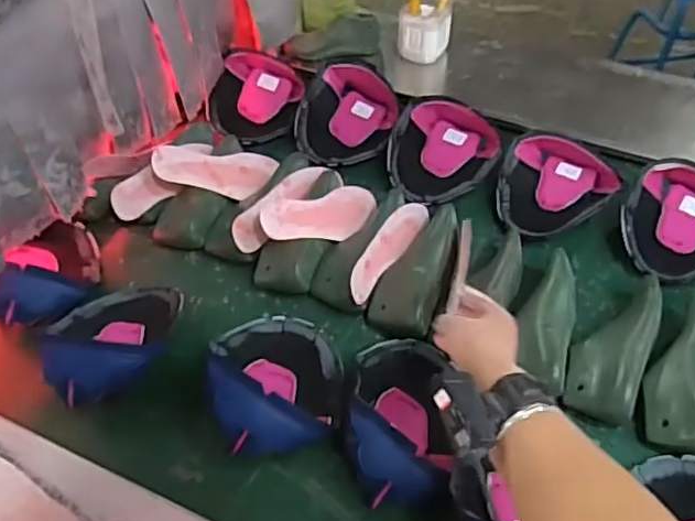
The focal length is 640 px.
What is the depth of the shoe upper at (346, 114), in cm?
102.1
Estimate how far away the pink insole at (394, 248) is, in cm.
84.4
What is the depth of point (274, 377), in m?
0.679
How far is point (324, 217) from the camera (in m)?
0.865
